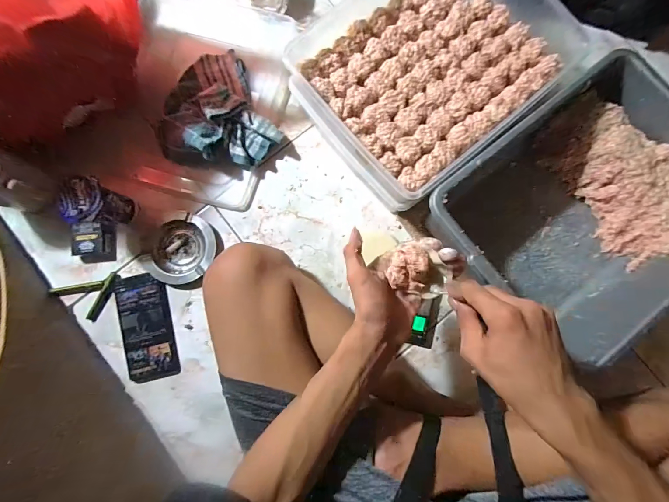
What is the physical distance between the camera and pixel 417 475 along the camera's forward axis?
0.371m

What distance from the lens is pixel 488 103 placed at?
1.531 ft

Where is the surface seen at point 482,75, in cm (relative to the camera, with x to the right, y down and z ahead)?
(22.6, -26.6, 47.3)

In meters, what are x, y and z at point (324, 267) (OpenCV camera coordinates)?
(-0.017, 0.028, 0.530)

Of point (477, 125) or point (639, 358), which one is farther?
point (639, 358)

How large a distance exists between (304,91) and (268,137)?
9.4cm

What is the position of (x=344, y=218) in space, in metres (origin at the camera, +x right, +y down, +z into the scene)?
(0.018, -0.056, 0.537)

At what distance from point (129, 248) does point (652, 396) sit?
0.776 meters

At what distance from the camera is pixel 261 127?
0.510 meters

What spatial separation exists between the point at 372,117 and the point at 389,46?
11.9cm

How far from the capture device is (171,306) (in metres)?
0.511

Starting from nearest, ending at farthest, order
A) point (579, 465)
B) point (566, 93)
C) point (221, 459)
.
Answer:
point (579, 465) < point (566, 93) < point (221, 459)

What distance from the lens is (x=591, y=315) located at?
1.522 ft

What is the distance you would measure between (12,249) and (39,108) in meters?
0.220

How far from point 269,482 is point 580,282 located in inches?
21.68

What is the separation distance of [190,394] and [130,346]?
0.405 feet

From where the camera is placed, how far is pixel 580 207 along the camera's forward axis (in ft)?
1.744

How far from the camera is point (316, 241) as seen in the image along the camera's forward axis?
21.13 inches

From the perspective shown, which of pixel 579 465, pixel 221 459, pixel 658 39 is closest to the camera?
pixel 579 465

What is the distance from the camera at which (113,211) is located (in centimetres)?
47.2

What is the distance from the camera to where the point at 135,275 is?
1.675 ft

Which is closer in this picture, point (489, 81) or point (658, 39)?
point (489, 81)

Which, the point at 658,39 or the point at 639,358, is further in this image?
the point at 658,39
